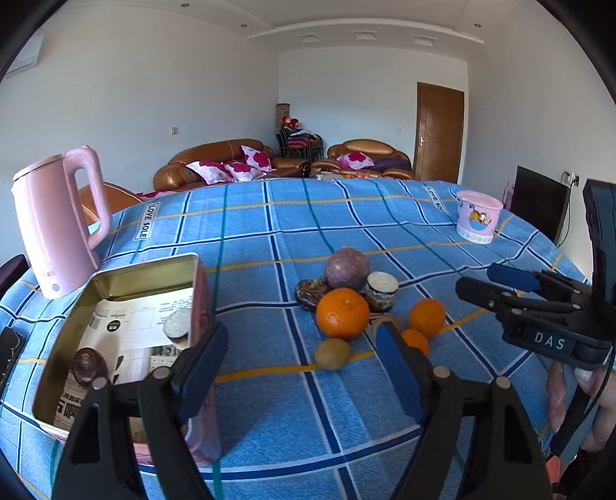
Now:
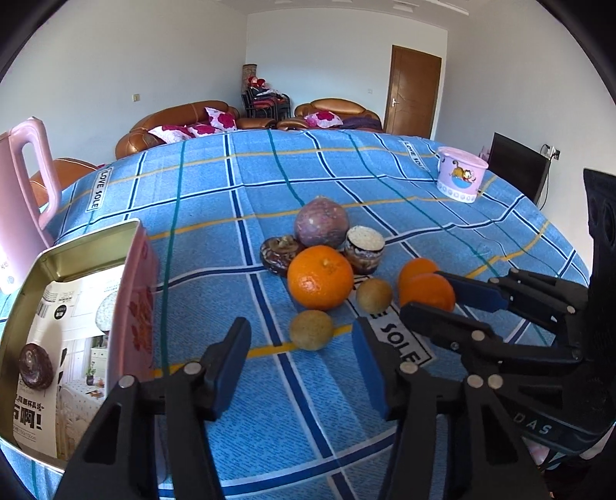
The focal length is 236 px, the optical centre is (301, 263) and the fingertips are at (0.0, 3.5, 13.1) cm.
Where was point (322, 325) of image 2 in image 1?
[341, 349]
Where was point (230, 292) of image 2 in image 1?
[268, 321]
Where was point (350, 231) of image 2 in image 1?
[370, 276]
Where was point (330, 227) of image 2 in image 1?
[353, 272]
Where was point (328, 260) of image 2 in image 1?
[349, 300]
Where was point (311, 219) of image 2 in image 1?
[337, 265]
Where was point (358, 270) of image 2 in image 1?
[375, 308]
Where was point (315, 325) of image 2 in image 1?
[335, 349]
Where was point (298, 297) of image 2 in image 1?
[324, 328]
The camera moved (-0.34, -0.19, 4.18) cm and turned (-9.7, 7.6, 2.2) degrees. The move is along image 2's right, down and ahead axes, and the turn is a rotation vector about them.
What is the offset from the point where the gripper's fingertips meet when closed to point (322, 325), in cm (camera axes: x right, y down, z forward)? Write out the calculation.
Same point in image 1: (341, 349)
Lens distortion: too large to triangulate
Depth by eye ≈ 13.7 cm
Right of the camera = (x − centre x) × depth ÷ focal length = (322 − 301) × 13.7 ÷ 236 = 1.2 cm
Down from the camera = (y − centre y) × depth ÷ focal length = (325 − 263) × 13.7 ÷ 236 = 3.6 cm
Offset = (right, down, depth) − fingertips = (1.2, 3.6, 13.7) − (0.0, 3.5, 13.1) = (1.2, 0.1, 0.6) cm
Would the fingertips close on that exact spot? maybe
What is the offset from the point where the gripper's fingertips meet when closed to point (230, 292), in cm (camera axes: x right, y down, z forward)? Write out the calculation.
Same point in image 1: (268, 321)
Lens distortion: small
With the camera's turn undone = (268, 321) rotated by (9.7, -7.6, -2.2) degrees = (238, 283)
Parallax in y = 283 − 292 = -9 px, too small to triangulate
Depth by eye ≈ 17.3 cm
Right of the camera ≈ -5.4 cm
Down from the camera ≈ 2.2 cm
Offset = (right, down, depth) − fingertips = (-5.4, 2.2, 17.3) − (0.0, 3.5, 13.1) = (-5.4, -1.3, 4.2) cm
Would the fingertips close on that exact spot? no
